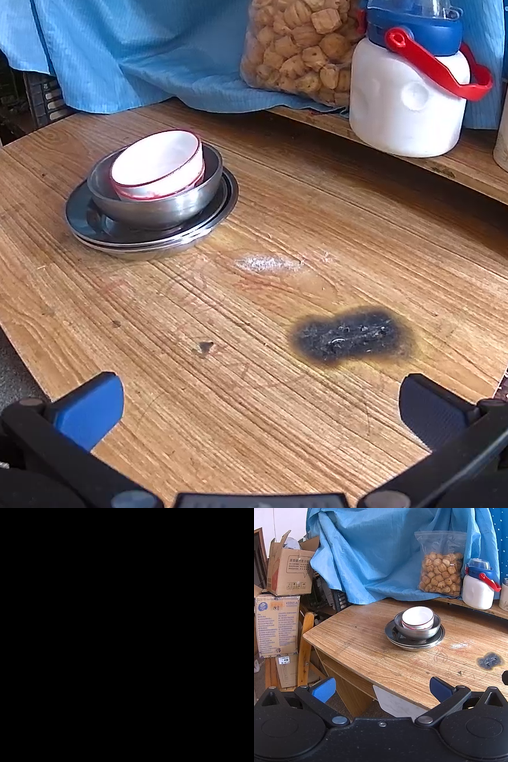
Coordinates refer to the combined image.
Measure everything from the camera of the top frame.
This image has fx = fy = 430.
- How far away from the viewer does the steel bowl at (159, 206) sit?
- Roughly 35.3 centimetres.
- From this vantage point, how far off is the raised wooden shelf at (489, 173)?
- Roughly 35.8 centimetres.
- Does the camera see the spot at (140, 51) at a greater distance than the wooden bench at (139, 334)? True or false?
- True.
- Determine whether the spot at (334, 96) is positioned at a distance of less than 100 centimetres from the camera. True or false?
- True.
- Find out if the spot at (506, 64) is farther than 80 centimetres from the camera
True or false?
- False.
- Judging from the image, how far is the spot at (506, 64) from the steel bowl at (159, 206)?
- Roughly 36.4 centimetres.
